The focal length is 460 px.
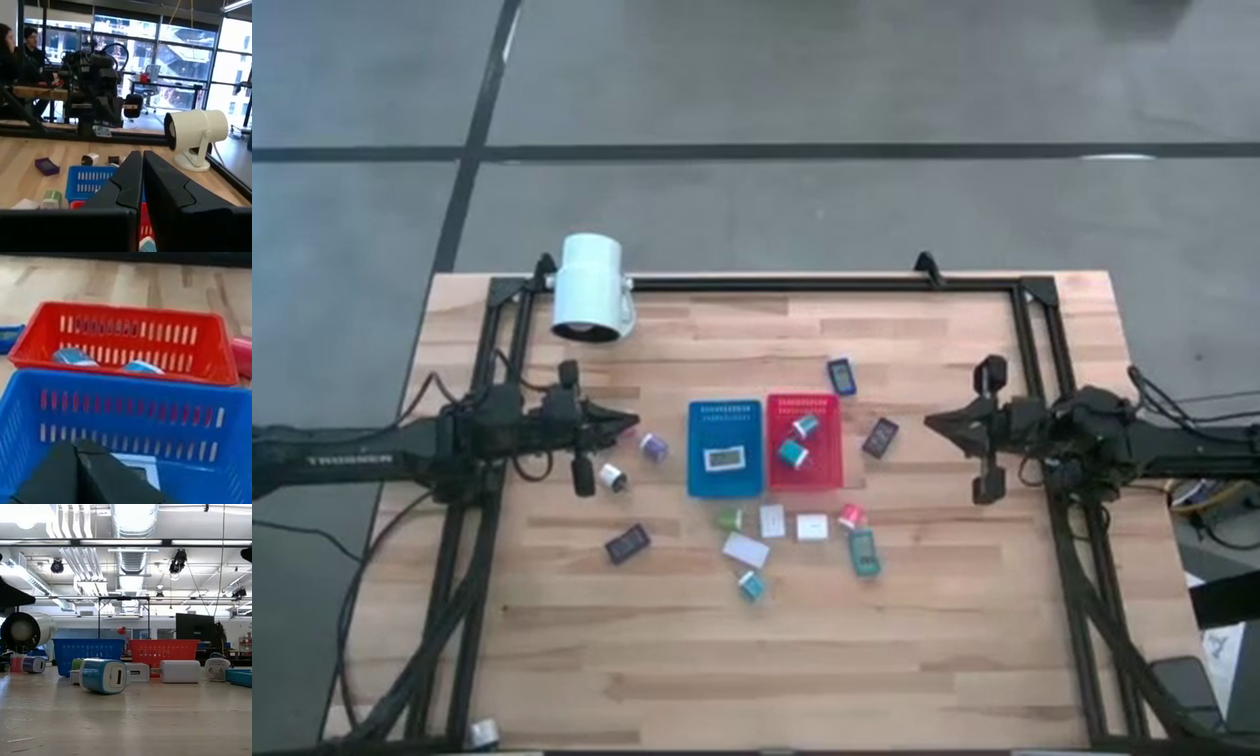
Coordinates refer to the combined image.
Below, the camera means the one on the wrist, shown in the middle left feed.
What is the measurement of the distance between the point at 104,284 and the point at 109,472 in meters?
0.545

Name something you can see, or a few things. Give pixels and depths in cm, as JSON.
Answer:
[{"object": "blue perforated plastic tray", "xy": [142, 451], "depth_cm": 31.9}]

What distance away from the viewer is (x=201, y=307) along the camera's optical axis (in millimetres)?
563

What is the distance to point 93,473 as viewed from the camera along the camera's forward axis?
0.279 ft

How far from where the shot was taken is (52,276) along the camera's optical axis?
2.064 ft

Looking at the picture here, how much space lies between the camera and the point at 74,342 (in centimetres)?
40.7

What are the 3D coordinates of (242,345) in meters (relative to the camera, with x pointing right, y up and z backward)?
(0.098, 0.028, -0.424)

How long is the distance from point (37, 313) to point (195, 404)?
15.5cm

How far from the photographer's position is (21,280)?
60.6 centimetres

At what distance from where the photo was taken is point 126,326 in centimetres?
40.2

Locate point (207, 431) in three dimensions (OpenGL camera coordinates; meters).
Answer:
(0.050, -0.034, -0.310)

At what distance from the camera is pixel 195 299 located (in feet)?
1.916

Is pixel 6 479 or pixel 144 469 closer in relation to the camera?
pixel 6 479

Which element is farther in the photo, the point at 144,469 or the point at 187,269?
the point at 187,269

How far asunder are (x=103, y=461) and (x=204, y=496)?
0.219 m

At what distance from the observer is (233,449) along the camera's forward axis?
0.303 m

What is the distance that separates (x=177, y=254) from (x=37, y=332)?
0.383 metres

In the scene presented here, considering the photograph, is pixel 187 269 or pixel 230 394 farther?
pixel 187 269
